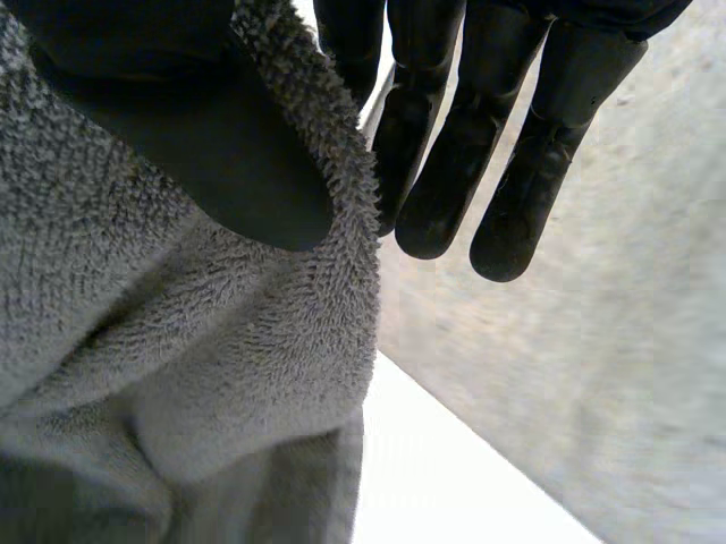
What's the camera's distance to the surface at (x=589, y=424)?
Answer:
21.4 inches.
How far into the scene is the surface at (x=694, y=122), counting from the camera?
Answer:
20.6 inches.
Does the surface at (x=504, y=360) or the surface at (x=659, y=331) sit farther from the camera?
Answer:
The surface at (x=504, y=360).
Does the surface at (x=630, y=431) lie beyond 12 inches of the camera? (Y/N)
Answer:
Y.
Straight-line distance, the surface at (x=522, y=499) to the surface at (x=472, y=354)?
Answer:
7.9 inches.
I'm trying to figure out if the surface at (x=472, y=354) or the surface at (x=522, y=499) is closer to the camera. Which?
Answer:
The surface at (x=522, y=499).
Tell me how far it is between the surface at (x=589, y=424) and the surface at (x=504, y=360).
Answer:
5.1 inches.
